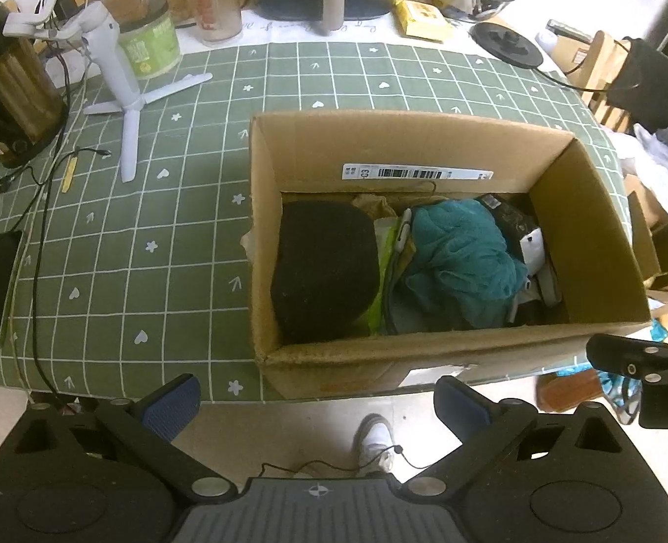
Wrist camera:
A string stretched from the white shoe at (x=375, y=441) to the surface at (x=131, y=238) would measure 0.828 m.
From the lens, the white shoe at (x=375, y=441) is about 0.924 m away.
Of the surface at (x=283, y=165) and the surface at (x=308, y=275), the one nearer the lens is the surface at (x=308, y=275).
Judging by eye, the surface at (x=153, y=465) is 0.061 m from the camera.
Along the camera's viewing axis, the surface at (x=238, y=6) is 0.468 m out.
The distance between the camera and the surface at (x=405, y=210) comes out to 0.319 m.
